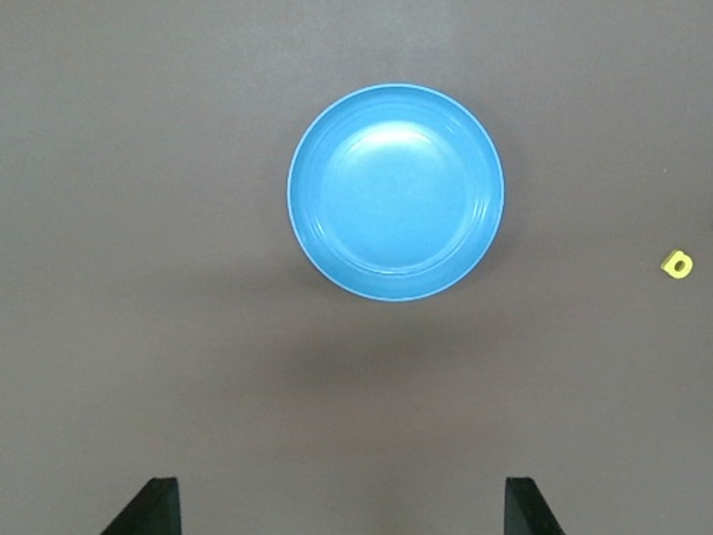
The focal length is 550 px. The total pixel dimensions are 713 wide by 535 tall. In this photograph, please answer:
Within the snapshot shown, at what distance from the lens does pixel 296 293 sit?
54.8 cm

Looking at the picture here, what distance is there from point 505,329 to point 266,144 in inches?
11.65

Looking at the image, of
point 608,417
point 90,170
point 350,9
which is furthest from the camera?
point 608,417

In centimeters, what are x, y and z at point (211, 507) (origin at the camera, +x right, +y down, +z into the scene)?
(-15.9, 26.4, 60.4)

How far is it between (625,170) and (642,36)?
119mm

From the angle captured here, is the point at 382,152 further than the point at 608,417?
No

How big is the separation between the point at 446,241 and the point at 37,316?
0.411m

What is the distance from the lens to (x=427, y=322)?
552 millimetres

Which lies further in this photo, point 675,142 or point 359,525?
point 359,525

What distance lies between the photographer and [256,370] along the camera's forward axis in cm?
56.7

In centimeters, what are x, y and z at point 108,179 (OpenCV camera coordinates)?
(-23.1, -8.2, 52.5)

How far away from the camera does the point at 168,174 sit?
52.4 centimetres

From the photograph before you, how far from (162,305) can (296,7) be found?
12.05 inches

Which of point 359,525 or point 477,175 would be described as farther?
point 359,525

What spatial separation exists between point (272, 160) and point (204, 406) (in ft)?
0.864

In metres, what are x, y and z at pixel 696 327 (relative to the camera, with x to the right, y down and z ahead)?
(0.351, 0.062, 0.551)

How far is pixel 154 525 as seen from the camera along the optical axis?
0.133 m

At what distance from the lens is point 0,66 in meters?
0.504

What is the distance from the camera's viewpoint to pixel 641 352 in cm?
55.7

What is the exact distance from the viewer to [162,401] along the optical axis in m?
0.576

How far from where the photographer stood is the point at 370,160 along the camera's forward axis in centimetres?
51.5

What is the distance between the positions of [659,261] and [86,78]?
22.40 inches

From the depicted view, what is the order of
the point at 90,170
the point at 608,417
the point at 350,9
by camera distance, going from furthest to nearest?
the point at 608,417 > the point at 90,170 > the point at 350,9
